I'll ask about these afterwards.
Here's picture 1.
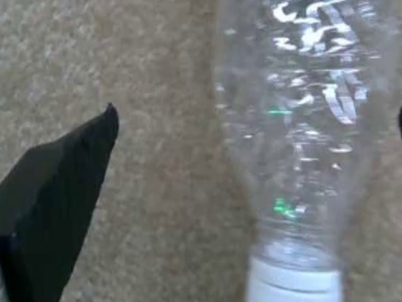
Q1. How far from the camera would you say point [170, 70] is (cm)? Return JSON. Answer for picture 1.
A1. {"result_cm": 15.4}

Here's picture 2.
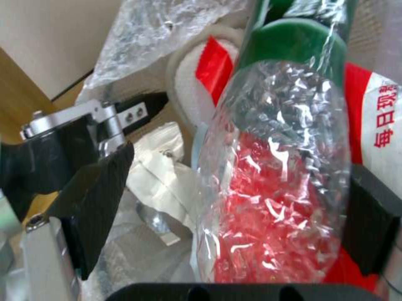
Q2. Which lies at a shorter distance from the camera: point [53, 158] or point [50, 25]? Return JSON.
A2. {"result": "point [53, 158]"}

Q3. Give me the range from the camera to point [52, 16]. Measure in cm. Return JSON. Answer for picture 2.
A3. {"result_cm": 72.6}

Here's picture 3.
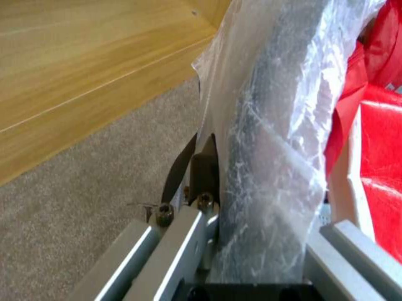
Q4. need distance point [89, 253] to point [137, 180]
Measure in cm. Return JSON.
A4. {"result_cm": 12.1}

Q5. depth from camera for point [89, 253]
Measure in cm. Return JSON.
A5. {"result_cm": 31.7}

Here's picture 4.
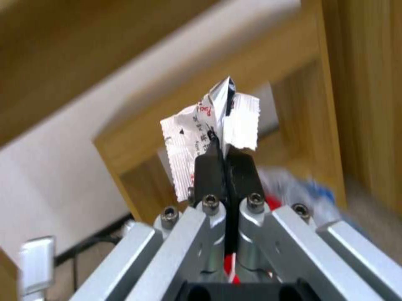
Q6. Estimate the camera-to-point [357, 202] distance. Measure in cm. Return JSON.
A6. {"result_cm": 65.6}

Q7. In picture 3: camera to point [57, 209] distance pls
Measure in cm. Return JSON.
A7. {"result_cm": 32.6}

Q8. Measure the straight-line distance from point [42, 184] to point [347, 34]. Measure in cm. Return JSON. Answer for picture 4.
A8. {"result_cm": 141.6}

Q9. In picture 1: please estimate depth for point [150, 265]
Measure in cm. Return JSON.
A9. {"result_cm": 15.2}

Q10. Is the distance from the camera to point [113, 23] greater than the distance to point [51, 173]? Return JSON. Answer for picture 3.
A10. {"result": true}

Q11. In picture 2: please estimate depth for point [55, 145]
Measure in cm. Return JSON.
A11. {"result_cm": 15.0}

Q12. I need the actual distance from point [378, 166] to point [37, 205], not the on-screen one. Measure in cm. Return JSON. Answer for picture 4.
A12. {"result_cm": 154.4}

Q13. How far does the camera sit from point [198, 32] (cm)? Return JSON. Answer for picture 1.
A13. {"result_cm": 15.3}

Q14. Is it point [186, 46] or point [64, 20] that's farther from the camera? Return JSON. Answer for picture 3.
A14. {"result": "point [186, 46]"}

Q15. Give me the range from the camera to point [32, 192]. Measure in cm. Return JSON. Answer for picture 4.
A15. {"result_cm": 108.9}

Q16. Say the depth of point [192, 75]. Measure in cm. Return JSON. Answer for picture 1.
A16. {"result_cm": 15.2}

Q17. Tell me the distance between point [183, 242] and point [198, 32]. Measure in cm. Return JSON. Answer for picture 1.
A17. {"result_cm": 6.8}

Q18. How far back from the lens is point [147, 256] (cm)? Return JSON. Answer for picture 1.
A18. {"result_cm": 15.2}

